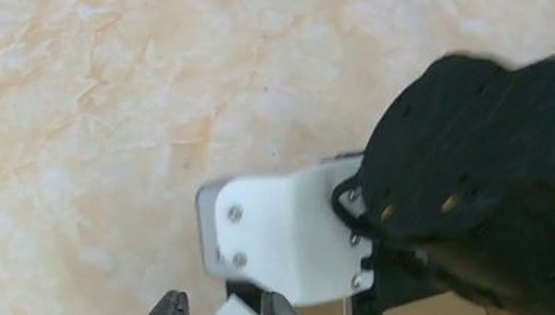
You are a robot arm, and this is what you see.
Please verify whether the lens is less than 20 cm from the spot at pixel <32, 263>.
No.
